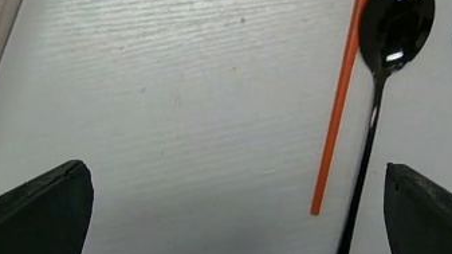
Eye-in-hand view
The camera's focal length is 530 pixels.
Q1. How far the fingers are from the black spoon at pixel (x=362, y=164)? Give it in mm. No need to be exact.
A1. 157

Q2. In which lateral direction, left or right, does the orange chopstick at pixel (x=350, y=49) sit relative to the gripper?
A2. right

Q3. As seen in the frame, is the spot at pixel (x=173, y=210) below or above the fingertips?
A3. Below

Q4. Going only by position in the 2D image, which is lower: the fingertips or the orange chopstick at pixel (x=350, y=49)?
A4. The fingertips

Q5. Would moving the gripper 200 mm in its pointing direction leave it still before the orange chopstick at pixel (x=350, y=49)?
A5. No

